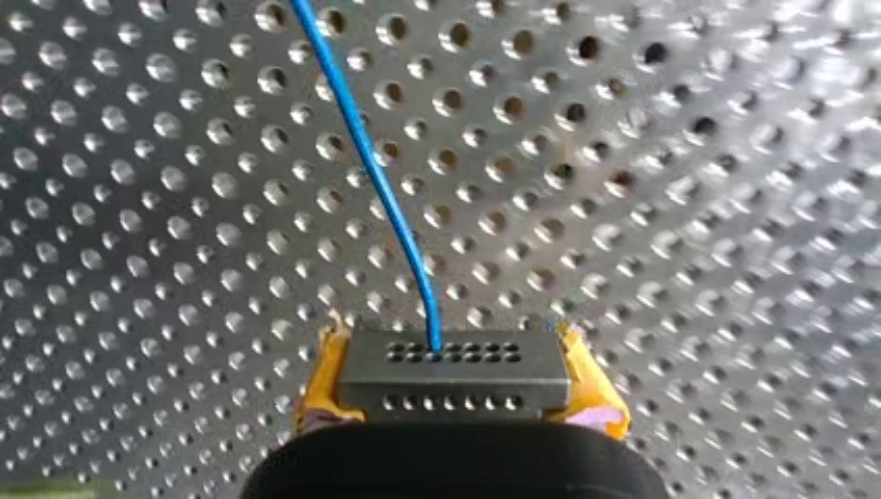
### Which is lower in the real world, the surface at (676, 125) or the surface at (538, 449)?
the surface at (676, 125)

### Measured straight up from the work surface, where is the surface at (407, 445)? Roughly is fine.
around 15 cm

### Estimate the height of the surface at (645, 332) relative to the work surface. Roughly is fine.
around 0 cm

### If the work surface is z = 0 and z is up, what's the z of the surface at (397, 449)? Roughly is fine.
around 15 cm

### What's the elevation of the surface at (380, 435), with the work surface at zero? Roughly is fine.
around 14 cm

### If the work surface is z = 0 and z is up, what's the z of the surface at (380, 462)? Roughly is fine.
around 15 cm

